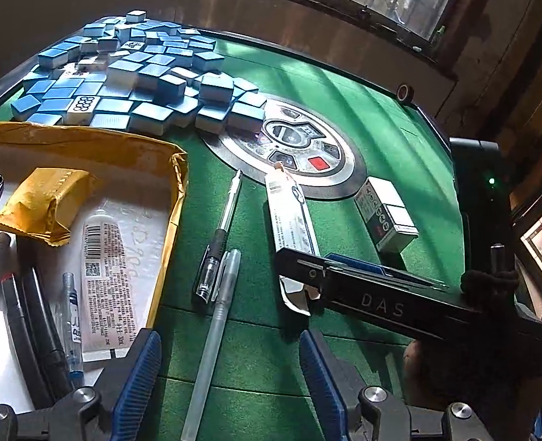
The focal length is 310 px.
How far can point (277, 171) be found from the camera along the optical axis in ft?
1.065

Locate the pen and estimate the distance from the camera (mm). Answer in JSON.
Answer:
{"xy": [211, 346], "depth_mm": 181}

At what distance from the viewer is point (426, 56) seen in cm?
125.8

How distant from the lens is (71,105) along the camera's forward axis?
0.919 ft

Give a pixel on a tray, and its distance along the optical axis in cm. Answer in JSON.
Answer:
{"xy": [164, 255], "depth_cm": 16.2}

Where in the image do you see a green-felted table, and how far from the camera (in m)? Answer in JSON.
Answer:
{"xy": [370, 114], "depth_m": 0.571}

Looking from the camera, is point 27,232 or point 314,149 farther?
point 314,149

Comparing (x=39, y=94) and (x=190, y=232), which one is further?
(x=39, y=94)

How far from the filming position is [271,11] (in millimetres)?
1155

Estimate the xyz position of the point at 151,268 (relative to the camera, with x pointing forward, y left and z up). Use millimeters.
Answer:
(199, 82, -32)

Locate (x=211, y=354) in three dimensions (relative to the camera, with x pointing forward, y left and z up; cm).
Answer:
(17.7, 3.6, -8.3)

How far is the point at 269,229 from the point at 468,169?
0.180 m

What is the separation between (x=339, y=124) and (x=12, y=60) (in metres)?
1.662

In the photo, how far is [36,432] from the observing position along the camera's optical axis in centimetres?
4.9

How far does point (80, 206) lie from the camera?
201mm

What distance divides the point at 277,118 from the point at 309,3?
109.7cm

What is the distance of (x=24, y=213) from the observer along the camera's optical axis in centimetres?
15.5

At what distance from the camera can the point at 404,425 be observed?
0.203 feet

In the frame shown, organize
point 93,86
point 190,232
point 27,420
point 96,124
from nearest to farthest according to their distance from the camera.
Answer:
point 27,420, point 190,232, point 96,124, point 93,86

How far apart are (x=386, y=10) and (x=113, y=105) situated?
1512mm
